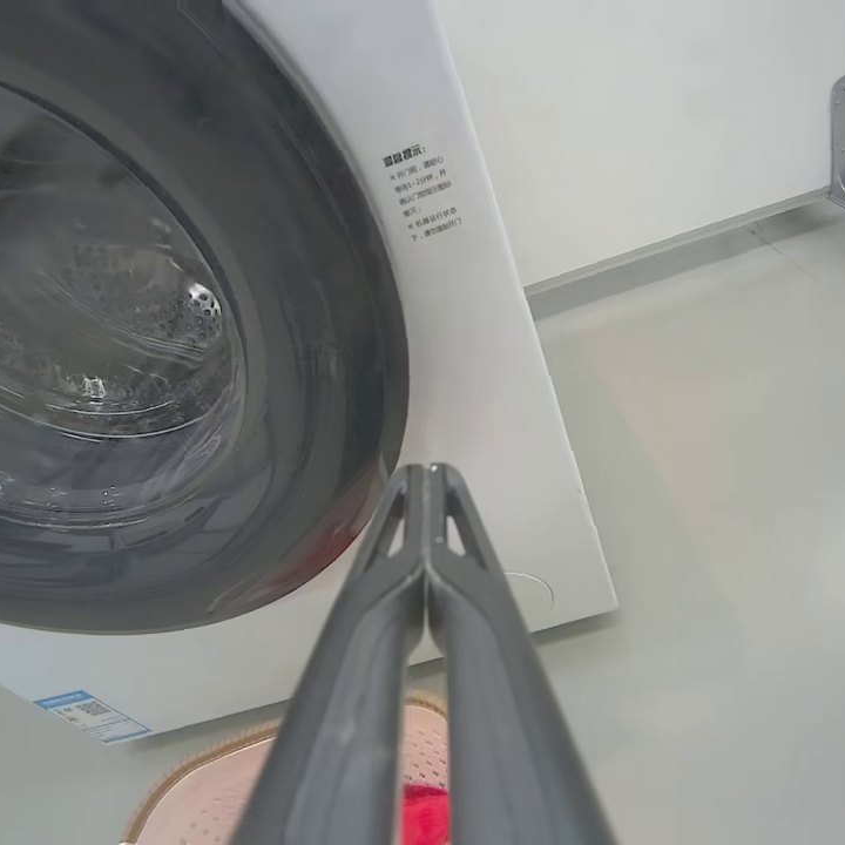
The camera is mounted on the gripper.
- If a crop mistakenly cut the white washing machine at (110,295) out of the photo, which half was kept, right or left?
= right
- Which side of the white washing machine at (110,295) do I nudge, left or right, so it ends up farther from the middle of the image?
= right
